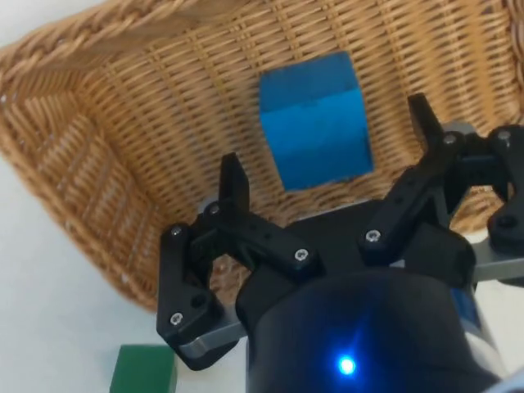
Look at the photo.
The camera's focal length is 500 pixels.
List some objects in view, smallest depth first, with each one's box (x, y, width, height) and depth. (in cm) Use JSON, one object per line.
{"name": "blue cube", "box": [260, 52, 113, 138], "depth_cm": 24.1}
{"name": "wicker basket", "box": [0, 0, 524, 308], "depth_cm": 30.1}
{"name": "green block", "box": [110, 346, 67, 47], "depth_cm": 43.4}

